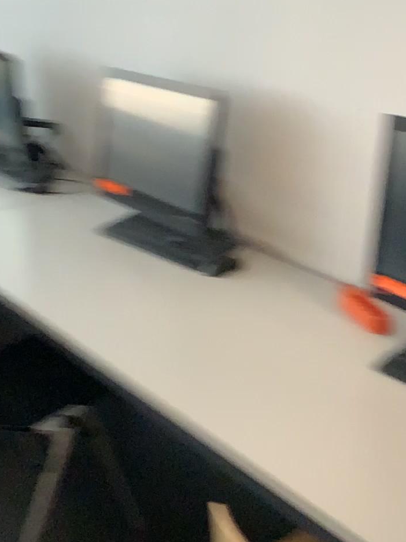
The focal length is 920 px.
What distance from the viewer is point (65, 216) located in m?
2.94

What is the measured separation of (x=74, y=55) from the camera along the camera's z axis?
11.6ft

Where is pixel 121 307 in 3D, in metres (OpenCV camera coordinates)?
(-0.20, 0.09, 2.25)

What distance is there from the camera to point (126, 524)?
2535 mm

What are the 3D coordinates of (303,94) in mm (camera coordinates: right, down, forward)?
(269, -470, 2441)

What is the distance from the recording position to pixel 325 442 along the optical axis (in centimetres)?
164

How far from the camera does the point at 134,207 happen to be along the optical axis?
293 cm

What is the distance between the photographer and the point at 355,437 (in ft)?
5.40

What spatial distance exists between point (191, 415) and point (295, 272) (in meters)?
0.76

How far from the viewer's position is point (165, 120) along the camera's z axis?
105 inches

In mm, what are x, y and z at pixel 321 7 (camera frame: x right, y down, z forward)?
(300, -667, 2309)

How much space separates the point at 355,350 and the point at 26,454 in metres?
1.41

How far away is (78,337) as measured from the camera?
7.05 feet

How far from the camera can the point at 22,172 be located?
11.5 ft
